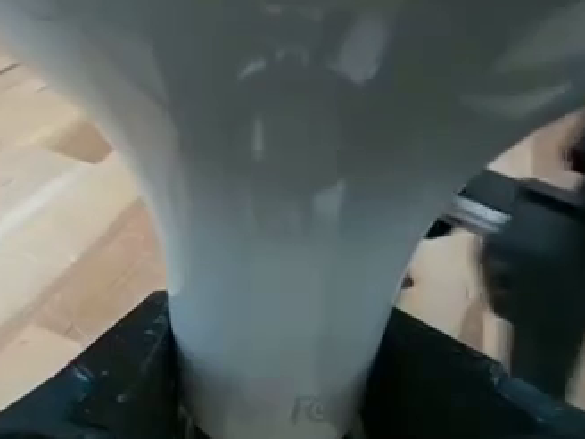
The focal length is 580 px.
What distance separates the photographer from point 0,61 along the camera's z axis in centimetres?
38.8

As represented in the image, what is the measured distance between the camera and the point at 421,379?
77mm

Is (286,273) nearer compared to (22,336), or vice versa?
(286,273)

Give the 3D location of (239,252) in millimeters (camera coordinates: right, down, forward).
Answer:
(-6, 4, 66)

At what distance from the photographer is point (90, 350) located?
7.6 cm

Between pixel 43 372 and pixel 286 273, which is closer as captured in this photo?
pixel 286 273

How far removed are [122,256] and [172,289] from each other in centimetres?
17.6

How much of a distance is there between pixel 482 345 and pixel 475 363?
0.174 meters

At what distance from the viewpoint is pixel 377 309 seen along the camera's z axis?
7.7 cm

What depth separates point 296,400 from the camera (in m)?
0.081

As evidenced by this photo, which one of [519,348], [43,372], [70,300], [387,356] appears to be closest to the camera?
[387,356]

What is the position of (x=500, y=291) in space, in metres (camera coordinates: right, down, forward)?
(0.053, 0.019, 0.162)

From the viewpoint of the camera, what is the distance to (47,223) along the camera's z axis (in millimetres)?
255

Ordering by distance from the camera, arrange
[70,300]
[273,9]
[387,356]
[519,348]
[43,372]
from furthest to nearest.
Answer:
[70,300], [43,372], [519,348], [387,356], [273,9]

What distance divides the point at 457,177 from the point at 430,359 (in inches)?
1.05

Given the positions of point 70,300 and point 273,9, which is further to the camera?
point 70,300

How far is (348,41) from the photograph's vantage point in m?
0.049

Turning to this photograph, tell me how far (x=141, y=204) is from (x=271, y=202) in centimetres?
23.0

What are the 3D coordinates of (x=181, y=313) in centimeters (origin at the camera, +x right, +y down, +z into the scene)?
(-1.6, 1.3, 7.9)

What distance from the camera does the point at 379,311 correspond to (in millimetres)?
77

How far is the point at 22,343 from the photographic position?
198mm
